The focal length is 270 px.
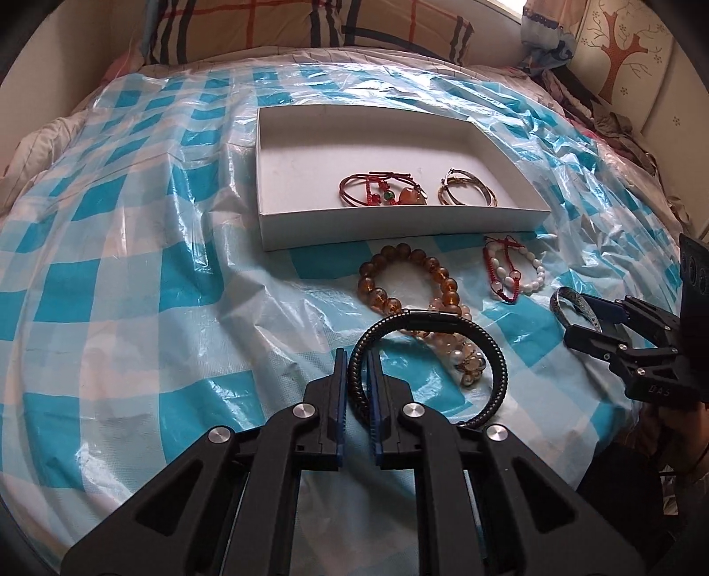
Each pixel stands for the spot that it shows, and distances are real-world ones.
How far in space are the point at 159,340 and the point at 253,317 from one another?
6.7 centimetres

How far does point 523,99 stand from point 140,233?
0.92 m

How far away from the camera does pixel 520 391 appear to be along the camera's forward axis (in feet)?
0.40

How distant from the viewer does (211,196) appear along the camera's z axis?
20.7 cm

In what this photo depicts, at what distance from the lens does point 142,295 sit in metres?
0.14

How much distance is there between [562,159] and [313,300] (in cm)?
63.4

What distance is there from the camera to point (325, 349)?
0.12 m

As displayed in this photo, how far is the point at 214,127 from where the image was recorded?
0.29 m

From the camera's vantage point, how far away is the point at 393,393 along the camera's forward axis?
0.282 feet

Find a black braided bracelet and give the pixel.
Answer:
(443,350)

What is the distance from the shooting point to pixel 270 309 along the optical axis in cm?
13.4

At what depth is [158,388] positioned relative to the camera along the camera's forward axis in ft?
0.36

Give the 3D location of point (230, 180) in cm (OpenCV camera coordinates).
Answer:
(-10.7, -9.4, 20.8)

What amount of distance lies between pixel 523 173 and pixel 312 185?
276 millimetres

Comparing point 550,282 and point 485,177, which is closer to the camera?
point 550,282

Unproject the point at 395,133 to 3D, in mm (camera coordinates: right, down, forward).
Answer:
(55, -198, 306)

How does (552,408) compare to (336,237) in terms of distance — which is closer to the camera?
(552,408)
